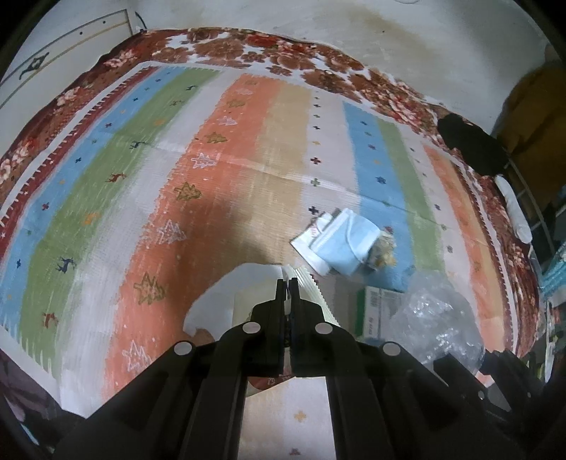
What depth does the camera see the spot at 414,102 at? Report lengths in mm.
Looks like 733 mm.
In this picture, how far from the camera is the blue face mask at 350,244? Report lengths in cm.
29.1 cm from the camera.
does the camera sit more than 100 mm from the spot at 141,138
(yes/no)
yes
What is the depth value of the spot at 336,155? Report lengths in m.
Maybe 0.415 m.
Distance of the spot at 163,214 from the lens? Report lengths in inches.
10.2 in.
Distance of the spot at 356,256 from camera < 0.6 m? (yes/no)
yes
